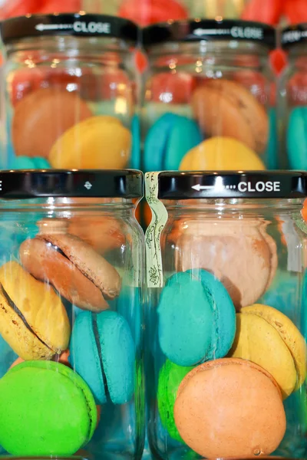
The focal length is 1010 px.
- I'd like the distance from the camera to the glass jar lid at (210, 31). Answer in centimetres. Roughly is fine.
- The depth is 51cm.
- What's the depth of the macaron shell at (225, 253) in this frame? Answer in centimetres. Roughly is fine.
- Depth: 43cm.
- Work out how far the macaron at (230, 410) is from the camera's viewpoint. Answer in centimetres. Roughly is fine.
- Its depth is about 41cm.
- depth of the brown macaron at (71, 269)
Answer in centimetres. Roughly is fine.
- Close to 41cm.
